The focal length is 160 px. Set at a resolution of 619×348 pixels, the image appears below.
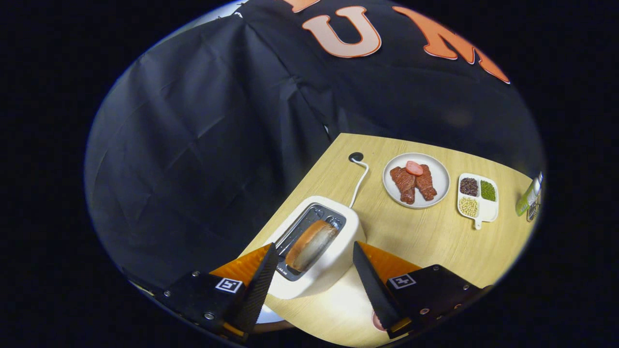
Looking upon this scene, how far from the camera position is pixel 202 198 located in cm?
58.9

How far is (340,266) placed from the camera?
9.15 inches

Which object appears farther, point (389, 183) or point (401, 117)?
point (401, 117)

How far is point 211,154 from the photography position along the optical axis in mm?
578

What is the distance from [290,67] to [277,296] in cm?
98.8

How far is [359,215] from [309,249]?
0.25 metres

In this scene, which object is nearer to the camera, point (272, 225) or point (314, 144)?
point (272, 225)

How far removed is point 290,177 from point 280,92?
0.57 meters

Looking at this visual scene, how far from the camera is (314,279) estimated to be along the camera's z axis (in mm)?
184

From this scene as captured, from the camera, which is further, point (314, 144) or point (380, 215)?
point (314, 144)

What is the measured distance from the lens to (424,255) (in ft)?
0.83

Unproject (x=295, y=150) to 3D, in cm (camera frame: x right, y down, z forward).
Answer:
(-11.1, -19.9, 90.2)

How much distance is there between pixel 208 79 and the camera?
0.43 meters

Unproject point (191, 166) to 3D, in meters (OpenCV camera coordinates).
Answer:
(-0.519, -0.066, 0.525)

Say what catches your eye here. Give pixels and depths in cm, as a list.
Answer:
- bread slice (310, 244): 18.3 cm
- toaster (333, 256): 19.8 cm

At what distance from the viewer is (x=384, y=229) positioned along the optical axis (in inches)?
13.54

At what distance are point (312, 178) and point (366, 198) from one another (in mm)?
220

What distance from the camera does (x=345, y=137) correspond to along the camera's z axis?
677 mm
